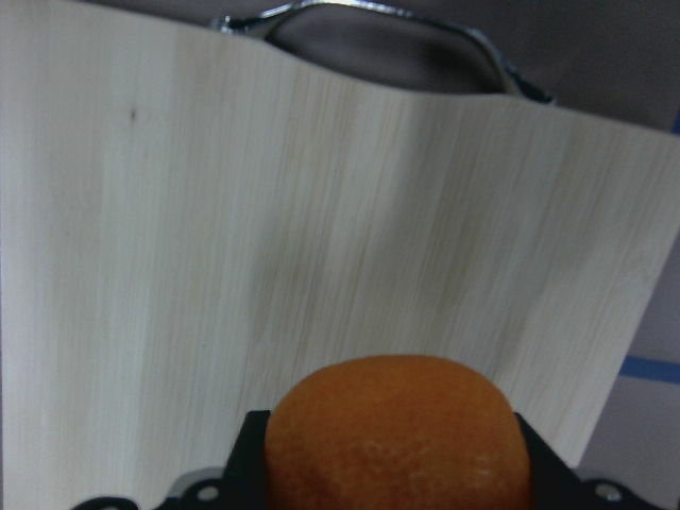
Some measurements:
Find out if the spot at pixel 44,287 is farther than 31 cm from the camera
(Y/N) N
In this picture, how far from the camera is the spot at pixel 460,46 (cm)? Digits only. 16.6
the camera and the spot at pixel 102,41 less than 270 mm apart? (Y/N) Y
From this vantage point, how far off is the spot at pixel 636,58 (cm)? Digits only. 16.9
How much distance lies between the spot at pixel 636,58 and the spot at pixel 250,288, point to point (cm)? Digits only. 15.8
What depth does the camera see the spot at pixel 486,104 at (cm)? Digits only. 16.6
